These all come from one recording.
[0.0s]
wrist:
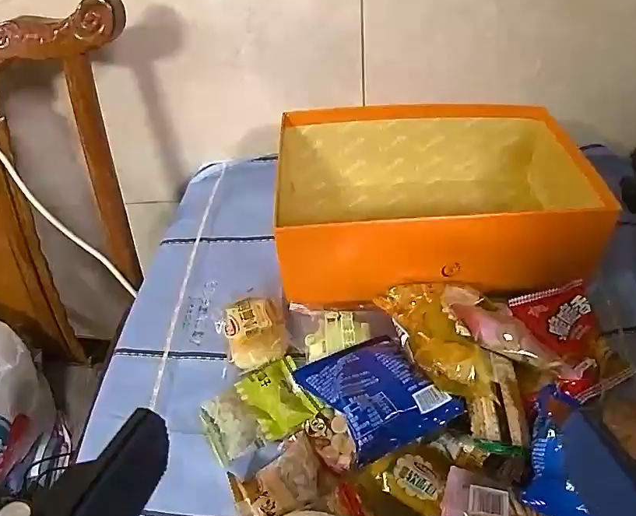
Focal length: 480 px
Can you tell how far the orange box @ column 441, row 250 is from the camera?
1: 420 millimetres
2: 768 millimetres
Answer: 1
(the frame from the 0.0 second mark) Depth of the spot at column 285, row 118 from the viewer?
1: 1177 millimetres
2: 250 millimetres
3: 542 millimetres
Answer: 3
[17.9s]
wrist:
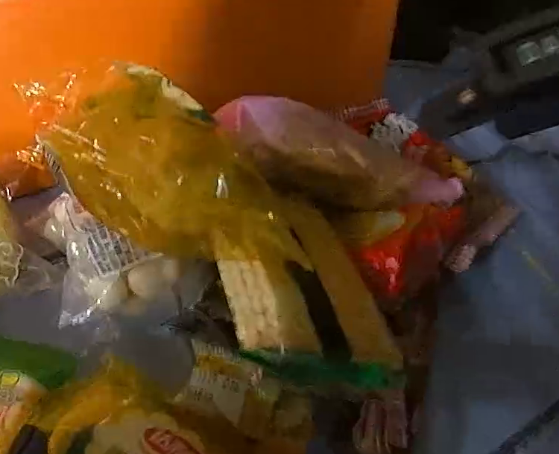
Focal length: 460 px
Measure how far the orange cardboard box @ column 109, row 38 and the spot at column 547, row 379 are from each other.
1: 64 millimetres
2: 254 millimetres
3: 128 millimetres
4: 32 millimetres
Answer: 2
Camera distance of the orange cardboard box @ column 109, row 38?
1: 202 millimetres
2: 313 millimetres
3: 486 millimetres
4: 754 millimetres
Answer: 1
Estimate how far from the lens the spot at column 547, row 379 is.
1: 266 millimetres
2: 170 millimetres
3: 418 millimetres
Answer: 2
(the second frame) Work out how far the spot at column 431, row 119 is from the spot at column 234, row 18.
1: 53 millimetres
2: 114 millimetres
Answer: 2
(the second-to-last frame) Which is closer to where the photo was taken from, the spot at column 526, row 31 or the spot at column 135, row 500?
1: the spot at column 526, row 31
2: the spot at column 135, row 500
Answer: 2
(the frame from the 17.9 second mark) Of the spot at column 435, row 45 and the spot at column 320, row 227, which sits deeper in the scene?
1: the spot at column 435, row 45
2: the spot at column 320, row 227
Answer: 1
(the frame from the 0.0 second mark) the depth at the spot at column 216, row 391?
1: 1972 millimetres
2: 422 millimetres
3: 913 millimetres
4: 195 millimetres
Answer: 2
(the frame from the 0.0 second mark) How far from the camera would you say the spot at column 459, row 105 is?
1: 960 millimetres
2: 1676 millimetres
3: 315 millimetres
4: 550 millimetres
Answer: 4
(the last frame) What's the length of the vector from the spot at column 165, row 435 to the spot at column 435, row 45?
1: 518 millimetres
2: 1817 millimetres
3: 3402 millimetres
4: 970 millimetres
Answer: 1
